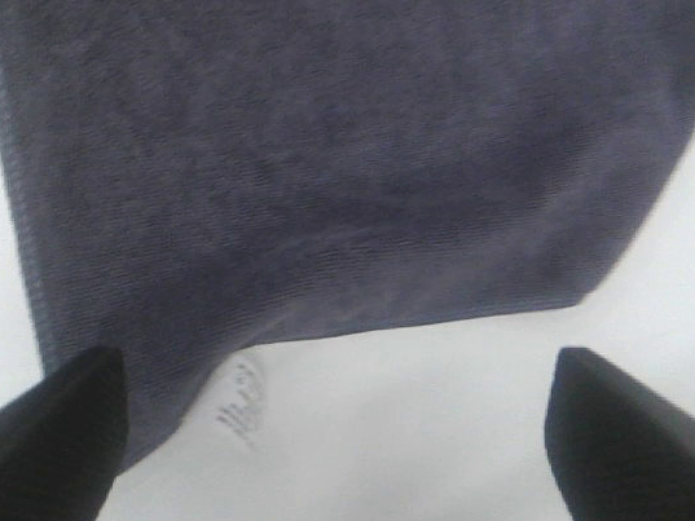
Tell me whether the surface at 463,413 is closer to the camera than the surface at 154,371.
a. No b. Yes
a
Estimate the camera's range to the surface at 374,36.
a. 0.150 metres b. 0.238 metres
b
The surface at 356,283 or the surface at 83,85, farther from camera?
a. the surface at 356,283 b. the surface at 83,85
a
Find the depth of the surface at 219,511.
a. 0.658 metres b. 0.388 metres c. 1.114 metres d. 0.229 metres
d
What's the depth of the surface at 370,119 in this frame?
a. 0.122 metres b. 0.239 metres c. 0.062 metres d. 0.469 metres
b
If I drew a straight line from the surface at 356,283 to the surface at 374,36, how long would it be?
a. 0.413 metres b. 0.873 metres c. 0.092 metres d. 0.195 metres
c
